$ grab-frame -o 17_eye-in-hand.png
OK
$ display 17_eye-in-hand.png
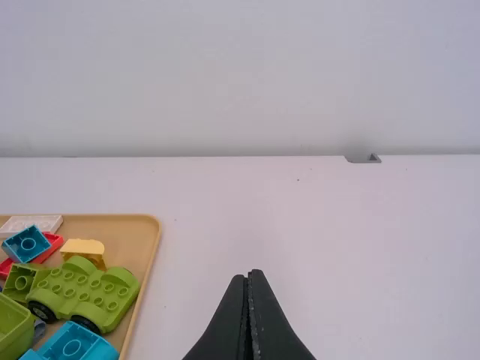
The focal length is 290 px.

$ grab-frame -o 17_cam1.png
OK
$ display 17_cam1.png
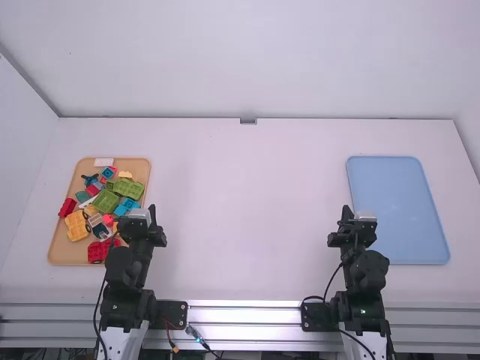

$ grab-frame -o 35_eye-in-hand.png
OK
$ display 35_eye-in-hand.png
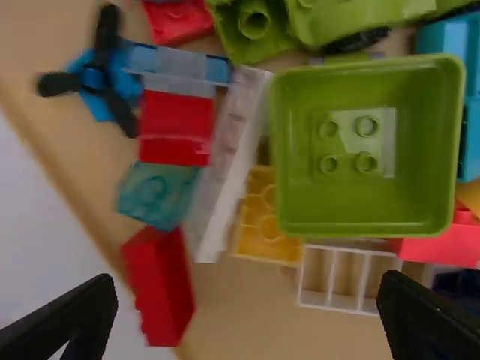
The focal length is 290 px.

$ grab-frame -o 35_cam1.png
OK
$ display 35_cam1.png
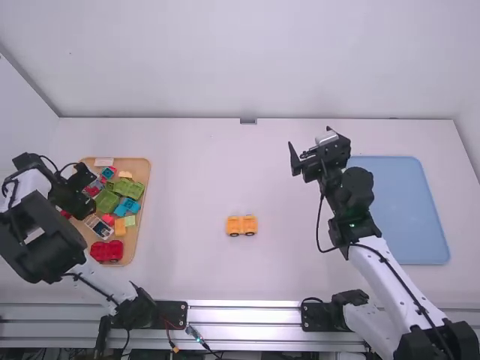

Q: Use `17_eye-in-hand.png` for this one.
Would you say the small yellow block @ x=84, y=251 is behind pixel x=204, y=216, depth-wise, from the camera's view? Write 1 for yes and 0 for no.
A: 0
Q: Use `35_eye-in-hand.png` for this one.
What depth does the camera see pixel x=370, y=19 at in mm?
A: 110mm from the camera.
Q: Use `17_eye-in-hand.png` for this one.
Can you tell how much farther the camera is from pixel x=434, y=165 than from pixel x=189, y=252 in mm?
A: Around 191mm, I think.
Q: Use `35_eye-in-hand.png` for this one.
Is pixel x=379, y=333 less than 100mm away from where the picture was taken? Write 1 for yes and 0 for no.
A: 0
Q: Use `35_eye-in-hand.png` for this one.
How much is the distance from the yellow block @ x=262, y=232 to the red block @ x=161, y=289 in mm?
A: roughly 65mm
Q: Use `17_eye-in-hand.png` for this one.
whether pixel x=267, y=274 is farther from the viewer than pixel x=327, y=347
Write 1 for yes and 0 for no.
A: 1
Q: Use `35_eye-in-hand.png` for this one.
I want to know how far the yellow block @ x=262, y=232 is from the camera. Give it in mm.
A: The yellow block @ x=262, y=232 sits about 141mm away.
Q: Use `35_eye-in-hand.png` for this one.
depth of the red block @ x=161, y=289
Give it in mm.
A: Looks like 157mm.
